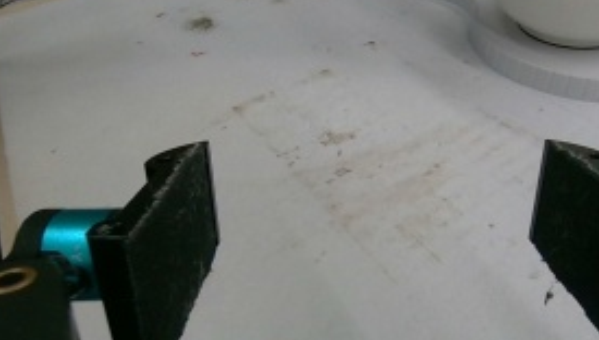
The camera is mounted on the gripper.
Tell me the distance between the camera and the spot at (582, 149). In centimetres, please. Format: JSON
=> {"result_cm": 9.8}
closer to camera: the spot at (166, 35) or the spot at (349, 168)? Format: JSON
=> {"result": "spot at (349, 168)"}
whats closer to the camera the spot at (593, 247) or the spot at (103, 116)
Format: JSON
=> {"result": "spot at (593, 247)"}
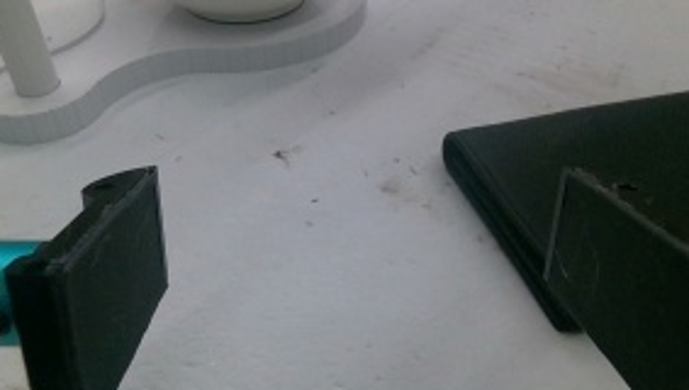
Tell me the distance between the camera and the spot at (544, 188). In centimetres, please. Format: JSON
=> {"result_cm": 20.4}
closer to camera: the spot at (473, 259) or the spot at (295, 103)? Format: JSON
=> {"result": "spot at (473, 259)"}
whats closer to the camera the spot at (144, 88) or the spot at (205, 322)
Format: JSON
=> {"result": "spot at (205, 322)"}
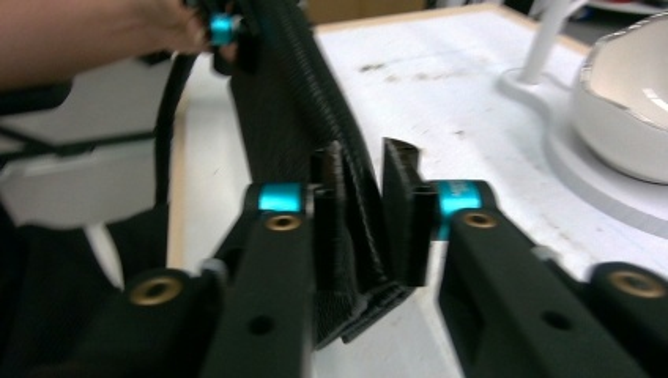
Tell me the distance between the camera and the spot at (51, 221). In centimetres, please. Format: JSON
=> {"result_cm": 112.9}
closer to camera: the spot at (38, 156) or the spot at (492, 320)? Format: JSON
=> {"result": "spot at (492, 320)"}
whats closer to the camera the spot at (24, 200) or the spot at (101, 77)
Format: JSON
=> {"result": "spot at (24, 200)"}
